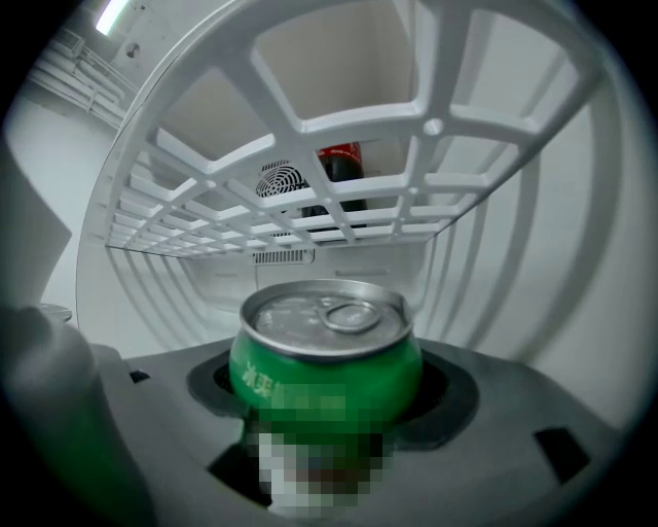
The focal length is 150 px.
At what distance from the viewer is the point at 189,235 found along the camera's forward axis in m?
0.111

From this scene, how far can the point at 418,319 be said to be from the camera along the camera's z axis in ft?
0.472

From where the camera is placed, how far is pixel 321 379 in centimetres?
6.2

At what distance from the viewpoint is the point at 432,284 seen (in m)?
0.118

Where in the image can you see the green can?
(323, 346)

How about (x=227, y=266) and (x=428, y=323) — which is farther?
(x=227, y=266)

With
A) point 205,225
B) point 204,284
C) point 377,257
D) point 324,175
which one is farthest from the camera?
point 204,284

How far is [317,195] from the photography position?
6.0 cm

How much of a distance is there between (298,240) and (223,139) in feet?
0.932

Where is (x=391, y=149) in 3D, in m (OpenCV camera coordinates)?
(0.077, -0.140, 0.165)

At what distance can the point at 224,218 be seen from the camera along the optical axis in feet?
0.255

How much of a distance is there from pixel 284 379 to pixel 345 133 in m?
0.097

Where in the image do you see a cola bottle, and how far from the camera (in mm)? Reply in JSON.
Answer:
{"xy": [338, 166], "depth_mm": 126}

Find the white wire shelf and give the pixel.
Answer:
(307,196)

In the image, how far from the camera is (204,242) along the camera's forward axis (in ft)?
0.410

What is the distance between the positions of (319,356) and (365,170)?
19.1 cm

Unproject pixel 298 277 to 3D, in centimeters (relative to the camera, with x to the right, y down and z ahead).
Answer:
(-3.9, 2.1, 19.0)

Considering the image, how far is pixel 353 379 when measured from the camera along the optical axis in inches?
2.51

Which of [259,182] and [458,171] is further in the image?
[259,182]

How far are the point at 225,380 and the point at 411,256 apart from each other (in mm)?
187
